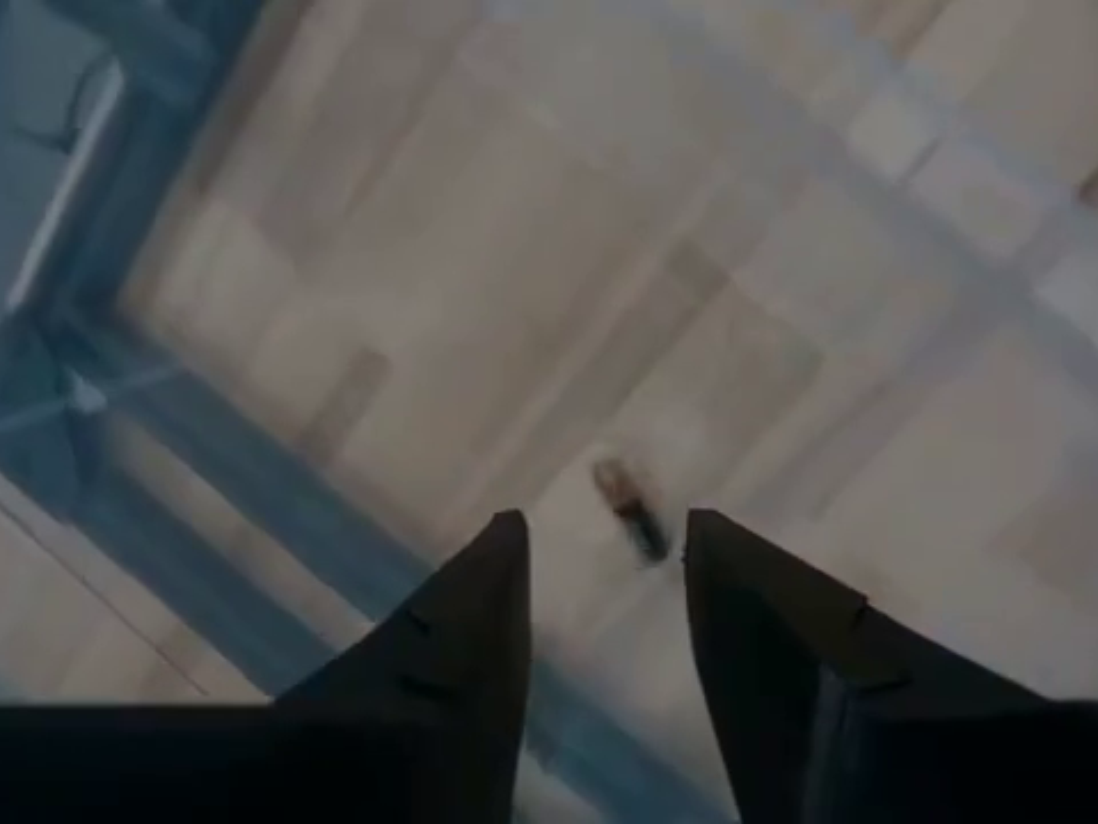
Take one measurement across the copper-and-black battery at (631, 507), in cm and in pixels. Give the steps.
Physical size ≈ 3.8 cm
Endpoints: (602, 463), (664, 556)
Size in pixels = √((664 - 602)² + (556 - 463)²) = 112 px
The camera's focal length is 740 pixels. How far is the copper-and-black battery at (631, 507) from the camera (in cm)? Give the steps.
Distance from the camera = focal length × physical size / size in pixels = 740 × 3.8 / 112 = 25.1 cm
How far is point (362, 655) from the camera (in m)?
0.07
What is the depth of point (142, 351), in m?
0.28
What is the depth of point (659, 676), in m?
0.26
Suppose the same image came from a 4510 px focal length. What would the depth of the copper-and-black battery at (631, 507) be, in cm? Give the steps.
Distance from the camera = focal length × physical size / size in pixels = 4510 × 3.8 / 112 = 153.0 cm
